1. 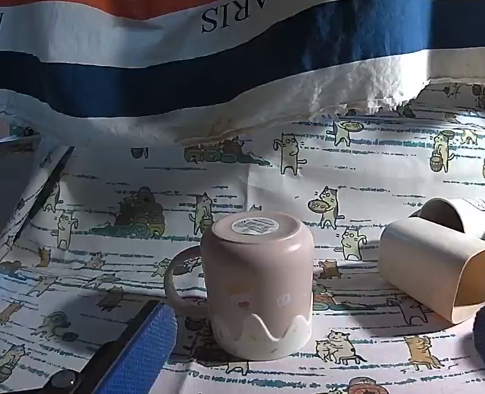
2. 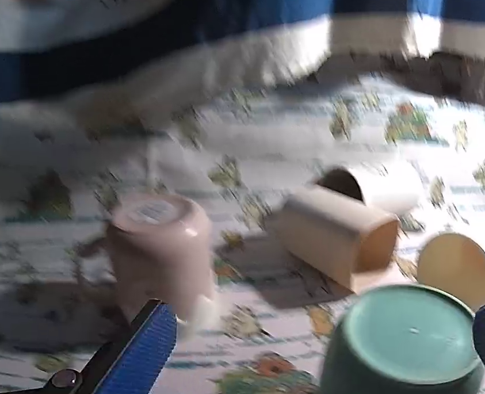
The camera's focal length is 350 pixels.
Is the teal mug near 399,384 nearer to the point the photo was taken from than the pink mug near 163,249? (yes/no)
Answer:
Yes
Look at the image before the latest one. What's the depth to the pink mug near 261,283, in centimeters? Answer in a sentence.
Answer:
Measured from the camera, the pink mug near 261,283 is 22.3 centimeters away.
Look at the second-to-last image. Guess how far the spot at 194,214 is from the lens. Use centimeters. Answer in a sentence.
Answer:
The spot at 194,214 sits 45.3 centimeters from the camera.
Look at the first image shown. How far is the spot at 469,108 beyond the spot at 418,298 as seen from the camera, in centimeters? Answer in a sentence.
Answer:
From the camera, the spot at 469,108 is more distant than the spot at 418,298 by 19.4 centimeters.
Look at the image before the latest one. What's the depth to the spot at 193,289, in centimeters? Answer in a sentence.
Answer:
The range from the camera to the spot at 193,289 is 34.3 centimeters.
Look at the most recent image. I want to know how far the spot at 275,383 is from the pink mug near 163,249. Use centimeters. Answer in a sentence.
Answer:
From the spot at 275,383 to the pink mug near 163,249 it is 11.6 centimeters.
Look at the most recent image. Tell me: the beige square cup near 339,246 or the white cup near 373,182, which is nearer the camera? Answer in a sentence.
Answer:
In the comparison between the beige square cup near 339,246 and the white cup near 373,182, the closer to the camera is the beige square cup.
